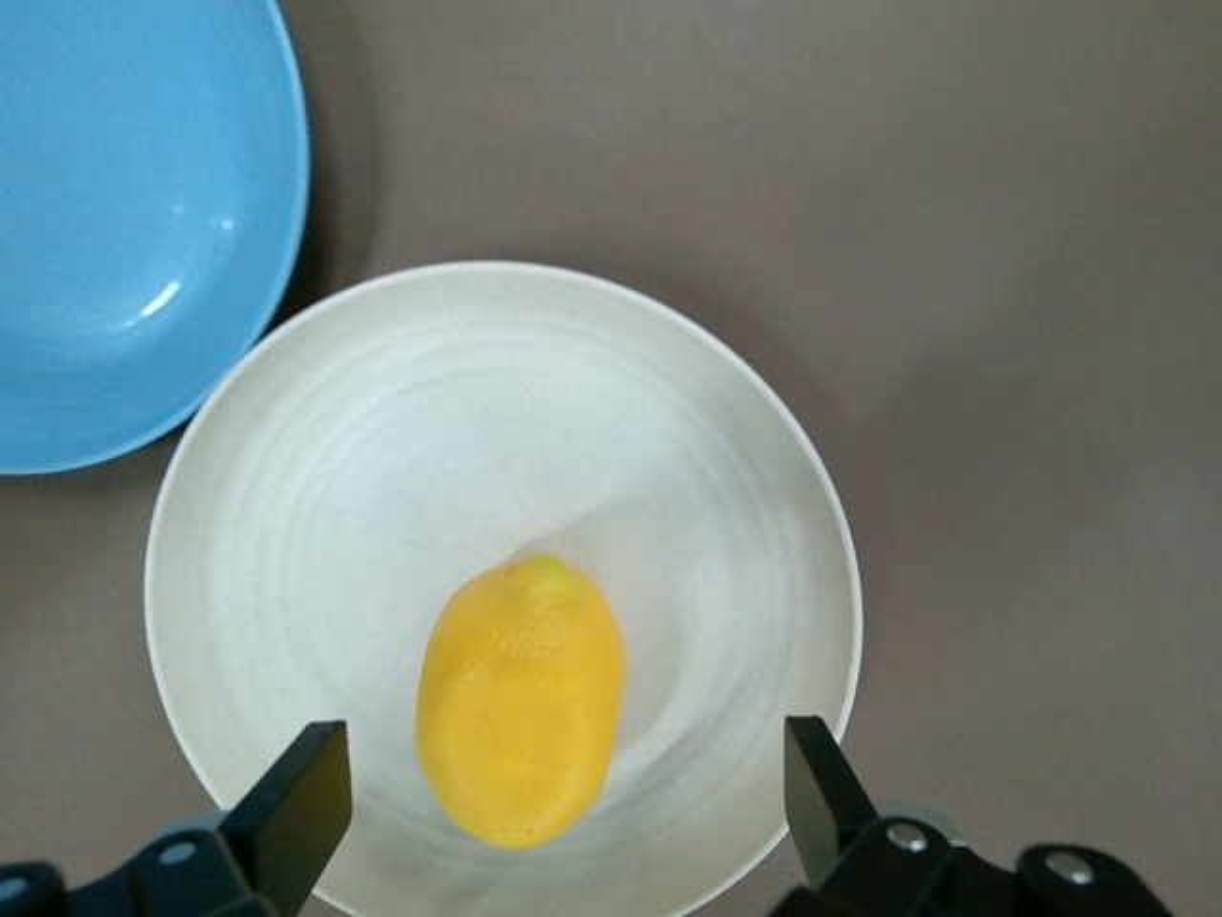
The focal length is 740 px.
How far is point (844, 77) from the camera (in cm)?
23.1
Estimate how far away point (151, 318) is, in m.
0.233
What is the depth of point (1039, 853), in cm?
9.9
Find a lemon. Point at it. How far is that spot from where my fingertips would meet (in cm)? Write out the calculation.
Where the fingertips would meet: pixel (567, 730), depth ~ 16.4 cm
Lemon: pixel (520, 696), depth ~ 19.0 cm
Ahead = object depth - fingertip depth = 19.0 - 16.4 = 2.6 cm
Right of the fingertips ~ -1.4 cm
Down from the fingertips ~ 0.1 cm
Distance = sqrt(ahead**2 + right**2 + down**2) = sqrt(2.6**2 + (-1.4)**2 + 0.1**2) = 3.0 cm
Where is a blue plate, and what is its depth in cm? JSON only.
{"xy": [155, 142], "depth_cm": 22.6}
